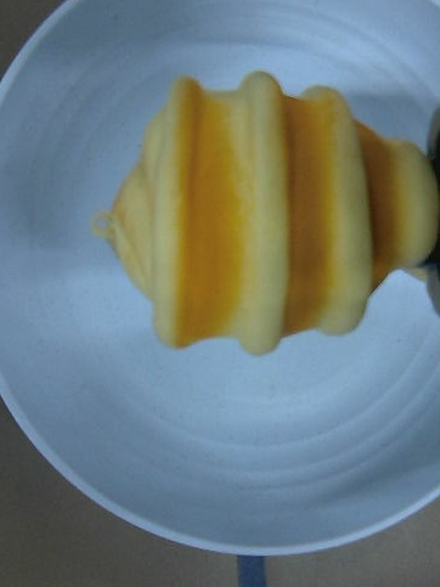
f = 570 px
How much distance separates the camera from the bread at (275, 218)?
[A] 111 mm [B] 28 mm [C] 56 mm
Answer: A
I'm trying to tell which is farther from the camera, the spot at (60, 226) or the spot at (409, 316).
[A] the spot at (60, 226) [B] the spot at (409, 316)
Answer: B
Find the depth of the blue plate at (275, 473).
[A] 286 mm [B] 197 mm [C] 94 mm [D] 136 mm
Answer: B
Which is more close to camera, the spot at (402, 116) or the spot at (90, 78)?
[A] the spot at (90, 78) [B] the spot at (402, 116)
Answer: A
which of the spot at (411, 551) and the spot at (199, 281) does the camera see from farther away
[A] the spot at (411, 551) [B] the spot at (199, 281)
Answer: A
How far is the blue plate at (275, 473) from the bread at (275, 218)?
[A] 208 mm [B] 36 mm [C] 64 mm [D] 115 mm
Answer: D
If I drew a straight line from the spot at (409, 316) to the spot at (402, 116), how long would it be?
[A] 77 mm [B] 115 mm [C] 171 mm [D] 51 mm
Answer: A
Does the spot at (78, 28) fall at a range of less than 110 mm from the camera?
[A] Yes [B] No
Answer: B
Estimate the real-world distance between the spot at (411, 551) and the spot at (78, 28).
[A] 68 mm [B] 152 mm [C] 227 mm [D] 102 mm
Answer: C
